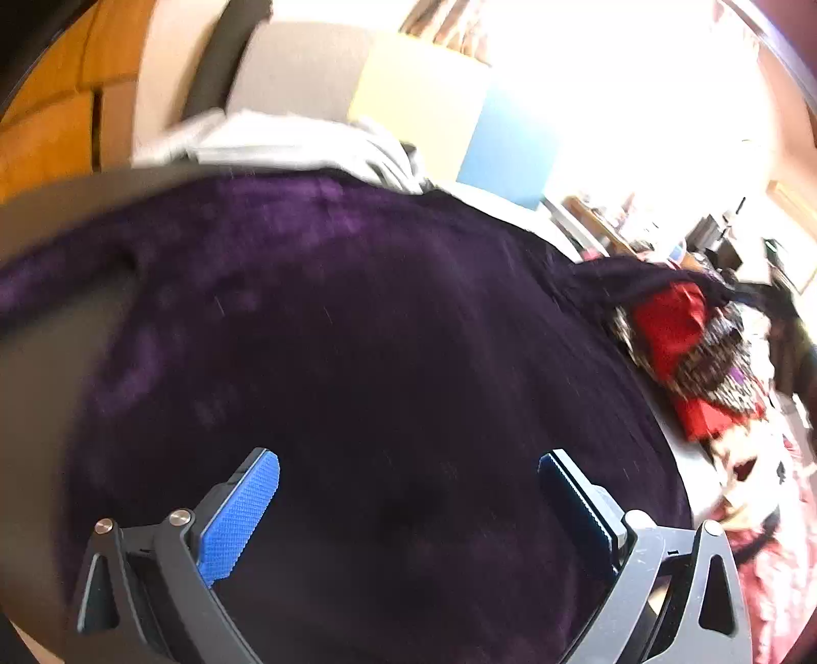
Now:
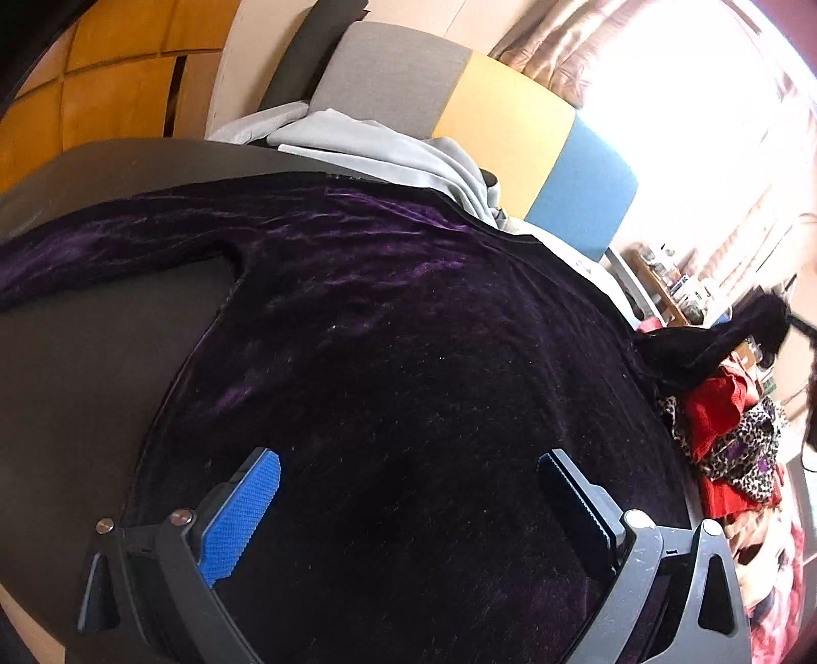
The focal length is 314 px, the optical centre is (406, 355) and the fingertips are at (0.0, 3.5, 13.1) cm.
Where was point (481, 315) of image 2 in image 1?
[383, 273]
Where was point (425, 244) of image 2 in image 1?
[318, 219]
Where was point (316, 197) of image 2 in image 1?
[215, 198]
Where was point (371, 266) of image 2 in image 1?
[263, 249]
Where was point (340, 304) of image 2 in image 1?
[233, 288]
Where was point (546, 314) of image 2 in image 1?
[461, 261]
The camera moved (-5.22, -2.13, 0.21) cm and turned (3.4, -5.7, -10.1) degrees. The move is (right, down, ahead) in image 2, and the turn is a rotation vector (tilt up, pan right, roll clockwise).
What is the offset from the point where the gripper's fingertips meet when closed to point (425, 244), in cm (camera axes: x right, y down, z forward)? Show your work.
Match in image 1: (318, 219)
Lens distortion: too large to triangulate
Depth ≈ 30.1 cm
Right of the camera ≈ 1.8 cm
Down from the camera ≈ -11.1 cm
Offset = (right, down, depth) − fingertips = (1.8, -11.1, 30.1) − (0.0, 3.5, 13.1) = (1.8, -14.6, 17.0) cm
Would closing now pinch that exact spot? no
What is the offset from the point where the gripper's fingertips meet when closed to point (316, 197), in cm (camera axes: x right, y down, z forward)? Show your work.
Match in image 1: (215, 198)
Lens distortion: too large to triangulate
Depth ≈ 28.3 cm
Right of the camera ≈ -9.2 cm
Down from the camera ≈ -16.3 cm
Offset = (right, down, depth) − fingertips = (-9.2, -16.3, 28.3) − (0.0, 3.5, 13.1) = (-9.2, -19.8, 15.2) cm
Would closing now pinch that exact spot? no
